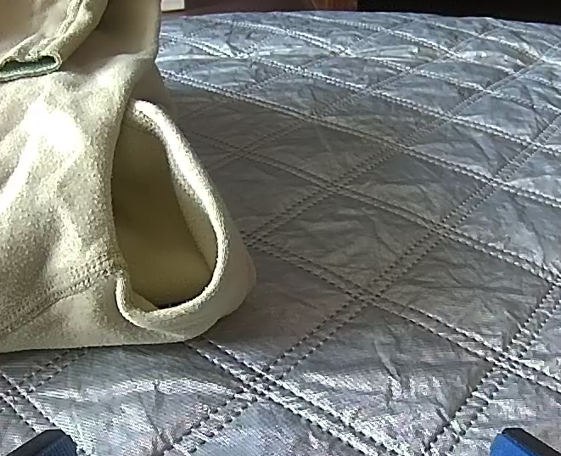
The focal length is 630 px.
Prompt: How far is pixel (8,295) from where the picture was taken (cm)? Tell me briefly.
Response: The z-distance from the camera to pixel (8,295) is 14.3cm.

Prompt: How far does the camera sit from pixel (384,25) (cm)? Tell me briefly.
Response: Relative to the camera, pixel (384,25) sits at a depth of 41.5cm.

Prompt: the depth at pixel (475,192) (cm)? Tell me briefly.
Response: In this image, the depth of pixel (475,192) is roughly 23.4cm.

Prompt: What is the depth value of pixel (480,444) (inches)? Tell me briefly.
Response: The range from the camera to pixel (480,444) is 5.4in.

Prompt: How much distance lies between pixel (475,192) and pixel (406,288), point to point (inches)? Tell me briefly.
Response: A straight line from pixel (475,192) to pixel (406,288) would be 2.7in long.

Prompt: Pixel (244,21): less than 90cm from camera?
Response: yes

